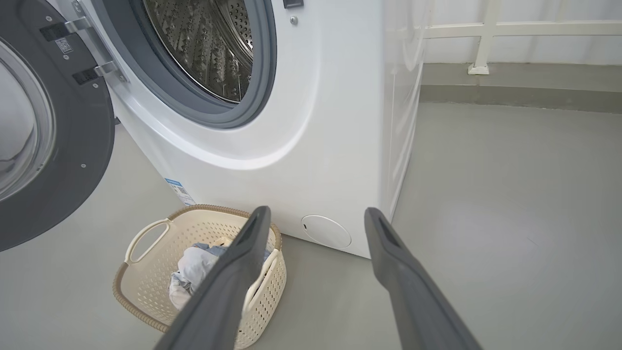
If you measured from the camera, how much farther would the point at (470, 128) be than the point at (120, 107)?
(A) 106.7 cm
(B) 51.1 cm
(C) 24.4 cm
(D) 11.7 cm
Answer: C
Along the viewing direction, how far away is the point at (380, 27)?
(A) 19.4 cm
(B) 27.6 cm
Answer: A
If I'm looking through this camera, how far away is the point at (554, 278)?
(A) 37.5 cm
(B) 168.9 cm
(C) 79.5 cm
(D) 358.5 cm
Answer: A
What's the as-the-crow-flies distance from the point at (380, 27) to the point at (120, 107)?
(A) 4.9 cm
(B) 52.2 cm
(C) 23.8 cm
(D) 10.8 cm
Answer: B
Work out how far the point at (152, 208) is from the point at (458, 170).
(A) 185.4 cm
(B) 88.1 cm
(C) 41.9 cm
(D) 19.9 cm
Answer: B
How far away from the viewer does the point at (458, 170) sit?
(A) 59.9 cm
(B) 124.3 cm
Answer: A
